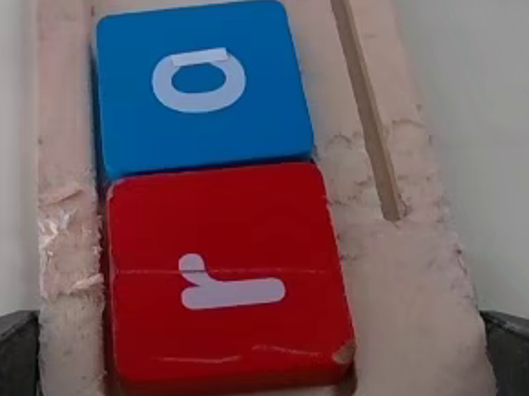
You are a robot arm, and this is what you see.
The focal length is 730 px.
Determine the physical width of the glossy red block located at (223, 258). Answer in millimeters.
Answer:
It's about 30 mm across.
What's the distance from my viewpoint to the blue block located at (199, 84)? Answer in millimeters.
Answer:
110 mm.
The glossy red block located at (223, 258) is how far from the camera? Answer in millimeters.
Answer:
About 96 mm.
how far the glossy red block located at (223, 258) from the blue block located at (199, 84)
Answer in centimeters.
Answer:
About 3.1 cm, straight-line.
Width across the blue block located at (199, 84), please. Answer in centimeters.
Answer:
I'd put it at 3.1 cm.
